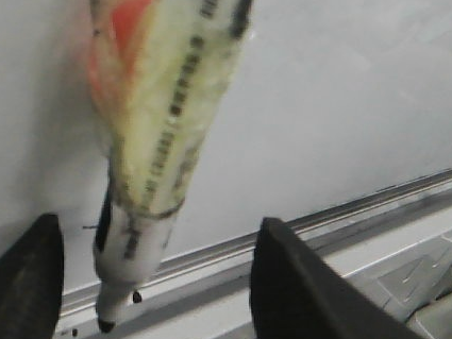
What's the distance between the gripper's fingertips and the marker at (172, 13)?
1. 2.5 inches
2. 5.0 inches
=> 1
